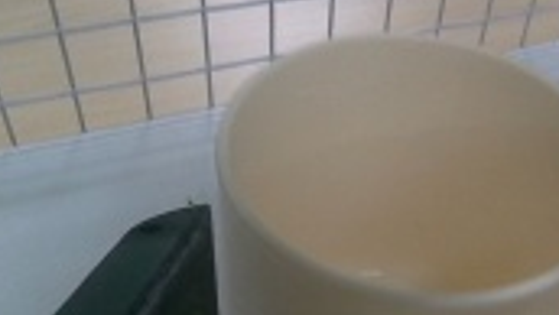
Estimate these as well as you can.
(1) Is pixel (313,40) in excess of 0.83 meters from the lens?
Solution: No.
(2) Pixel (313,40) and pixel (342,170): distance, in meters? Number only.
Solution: 0.176
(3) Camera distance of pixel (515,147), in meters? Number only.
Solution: 0.174
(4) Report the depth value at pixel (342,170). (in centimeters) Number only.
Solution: 19.1
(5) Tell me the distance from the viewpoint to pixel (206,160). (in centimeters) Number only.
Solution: 27.2
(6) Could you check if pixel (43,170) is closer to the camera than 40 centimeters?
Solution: Yes.
